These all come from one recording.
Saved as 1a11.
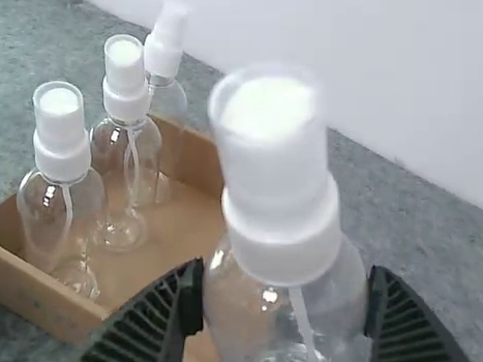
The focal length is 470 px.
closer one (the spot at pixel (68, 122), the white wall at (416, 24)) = spot at pixel (68, 122)
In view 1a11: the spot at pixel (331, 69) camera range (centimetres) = 46
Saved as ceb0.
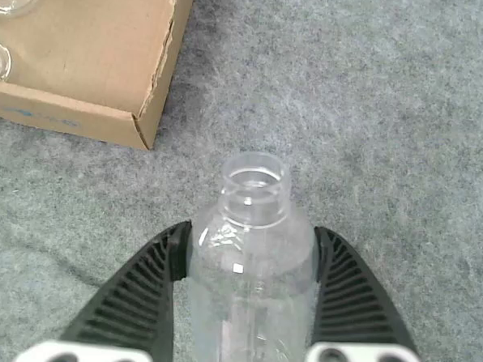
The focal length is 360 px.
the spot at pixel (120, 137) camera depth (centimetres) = 20
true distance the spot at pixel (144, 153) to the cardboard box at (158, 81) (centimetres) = 5
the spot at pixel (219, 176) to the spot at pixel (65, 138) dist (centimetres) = 9
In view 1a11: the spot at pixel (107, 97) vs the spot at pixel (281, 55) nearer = spot at pixel (107, 97)
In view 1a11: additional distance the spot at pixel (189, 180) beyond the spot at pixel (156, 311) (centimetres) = 27
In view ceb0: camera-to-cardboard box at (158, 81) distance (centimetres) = 18
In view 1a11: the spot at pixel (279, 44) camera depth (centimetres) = 47
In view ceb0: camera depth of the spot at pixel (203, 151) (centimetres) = 22
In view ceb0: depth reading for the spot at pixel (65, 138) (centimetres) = 22
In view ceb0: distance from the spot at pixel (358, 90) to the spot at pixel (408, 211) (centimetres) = 9
